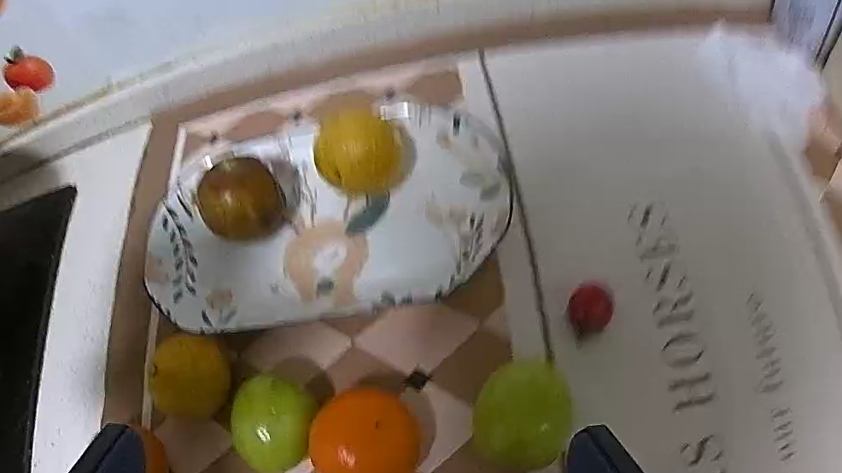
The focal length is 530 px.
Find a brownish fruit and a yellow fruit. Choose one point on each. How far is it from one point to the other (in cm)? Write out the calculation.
Brownish fruit: pixel (242, 198), depth ≈ 34.7 cm
Yellow fruit: pixel (189, 374), depth ≈ 31.5 cm
Gap in the image plane ≈ 11.6 cm
Depth gap = 34.7 − 31.5 = 3.2 cm
Straight-line distance = √(gap in the image plane² + depth gap²) = √(11.6² + 3.2²) = 12.0 cm
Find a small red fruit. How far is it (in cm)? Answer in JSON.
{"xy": [591, 309], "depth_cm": 28.6}
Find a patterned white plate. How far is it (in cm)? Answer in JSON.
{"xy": [427, 247], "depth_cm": 34.8}
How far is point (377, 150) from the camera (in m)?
0.33
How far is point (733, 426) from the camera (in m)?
0.25
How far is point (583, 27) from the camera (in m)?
0.40
